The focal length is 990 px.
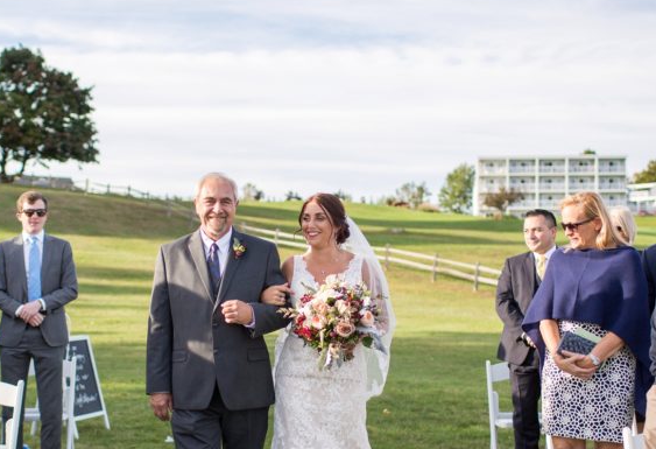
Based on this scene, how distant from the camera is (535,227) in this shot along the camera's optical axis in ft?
27.4

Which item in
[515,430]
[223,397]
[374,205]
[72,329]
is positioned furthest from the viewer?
[374,205]

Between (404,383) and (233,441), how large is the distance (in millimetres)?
8879

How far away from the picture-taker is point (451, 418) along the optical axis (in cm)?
1178

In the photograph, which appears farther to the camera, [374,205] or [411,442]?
[374,205]

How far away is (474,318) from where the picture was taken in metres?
26.1

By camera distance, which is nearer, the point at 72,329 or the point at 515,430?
the point at 515,430

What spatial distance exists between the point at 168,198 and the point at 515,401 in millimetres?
56118

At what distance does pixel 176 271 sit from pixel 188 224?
151 feet

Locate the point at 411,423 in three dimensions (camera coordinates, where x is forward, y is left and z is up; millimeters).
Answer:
(11349, -964, -2296)

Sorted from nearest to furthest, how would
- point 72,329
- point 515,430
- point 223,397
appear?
point 223,397 < point 515,430 < point 72,329

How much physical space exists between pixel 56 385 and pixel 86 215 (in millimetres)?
41975

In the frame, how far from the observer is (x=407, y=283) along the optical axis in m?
34.2

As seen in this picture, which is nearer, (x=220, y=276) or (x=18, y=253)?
(x=220, y=276)

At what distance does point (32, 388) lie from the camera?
1341 centimetres

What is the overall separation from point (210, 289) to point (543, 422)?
2.32 m

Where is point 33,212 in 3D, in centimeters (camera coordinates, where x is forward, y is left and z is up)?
(837, 253, 10)

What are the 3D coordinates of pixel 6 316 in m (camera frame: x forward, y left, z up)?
(8.12, 2.70, -0.77)

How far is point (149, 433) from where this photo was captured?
1063cm

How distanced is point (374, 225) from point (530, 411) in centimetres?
4855

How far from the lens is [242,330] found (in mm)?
5957

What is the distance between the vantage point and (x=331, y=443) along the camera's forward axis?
608 cm

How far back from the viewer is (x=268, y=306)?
592 cm
